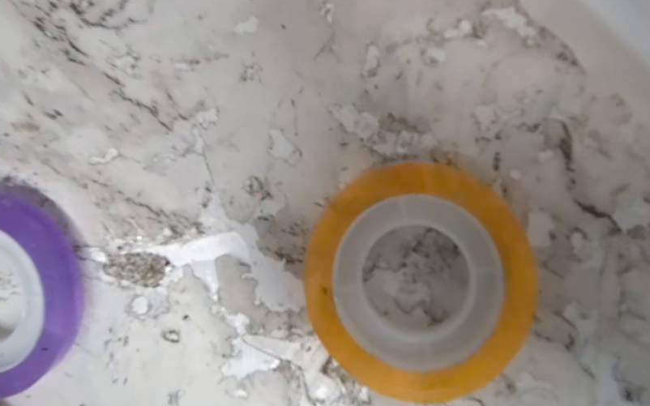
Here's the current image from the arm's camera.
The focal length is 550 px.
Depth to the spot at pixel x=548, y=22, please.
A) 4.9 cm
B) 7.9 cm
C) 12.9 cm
C
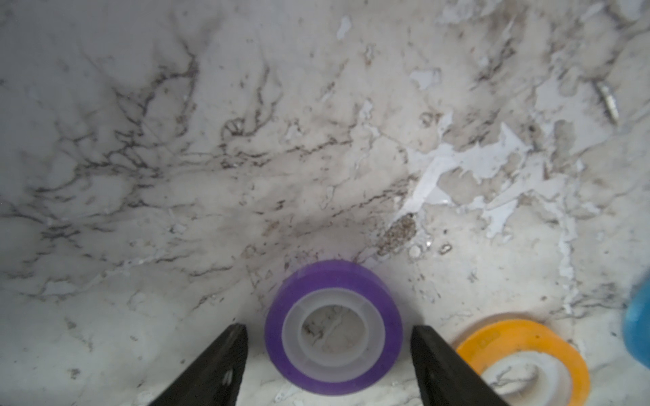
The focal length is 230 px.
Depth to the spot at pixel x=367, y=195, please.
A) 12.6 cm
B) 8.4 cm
B
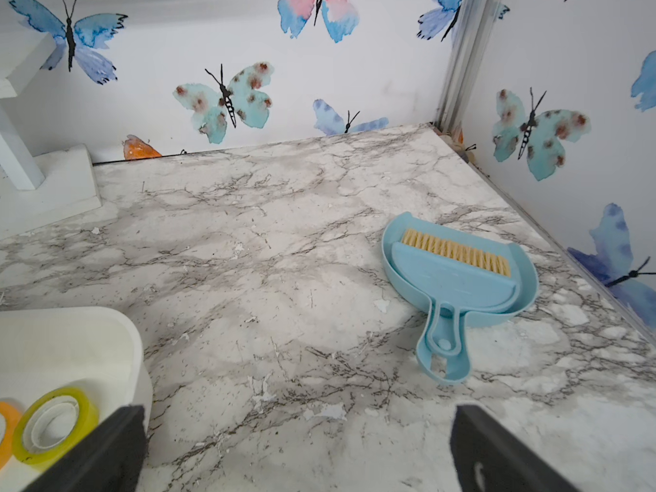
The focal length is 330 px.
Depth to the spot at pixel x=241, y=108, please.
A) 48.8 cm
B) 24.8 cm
A
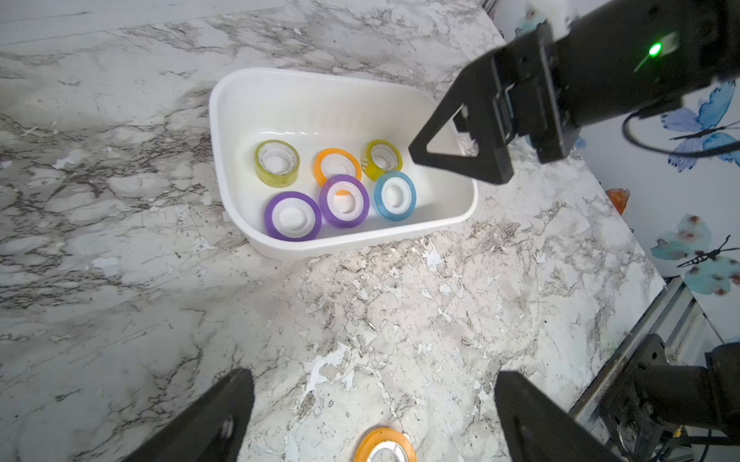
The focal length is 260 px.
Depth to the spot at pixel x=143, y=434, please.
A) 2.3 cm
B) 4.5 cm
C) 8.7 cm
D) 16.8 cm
D
